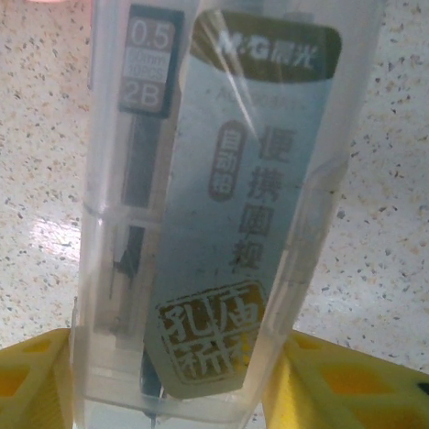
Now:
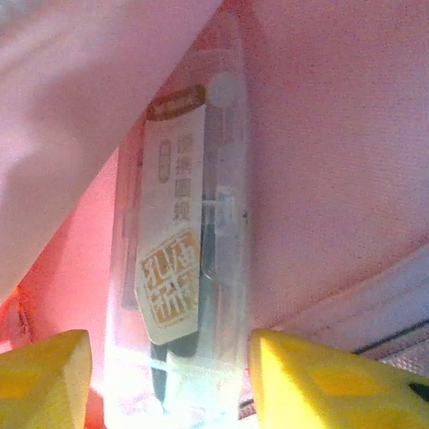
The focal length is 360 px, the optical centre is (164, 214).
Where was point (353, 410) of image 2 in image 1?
on the gripper
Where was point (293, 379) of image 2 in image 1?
on the gripper
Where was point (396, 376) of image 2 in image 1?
on the gripper
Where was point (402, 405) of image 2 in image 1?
on the gripper
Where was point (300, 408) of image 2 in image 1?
on the gripper
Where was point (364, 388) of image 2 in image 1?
on the gripper
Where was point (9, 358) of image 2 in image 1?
on the gripper
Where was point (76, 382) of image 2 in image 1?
on the gripper
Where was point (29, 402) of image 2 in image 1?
on the gripper
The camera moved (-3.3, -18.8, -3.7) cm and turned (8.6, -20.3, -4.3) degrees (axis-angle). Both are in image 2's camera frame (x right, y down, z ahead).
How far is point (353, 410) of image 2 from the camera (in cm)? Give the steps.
In image 1: it moves with the camera, so can't triangulate
Depth ≈ 5.7 cm
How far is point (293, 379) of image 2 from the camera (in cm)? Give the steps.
In image 1: it moves with the camera, so can't triangulate
Depth ≈ 6.4 cm
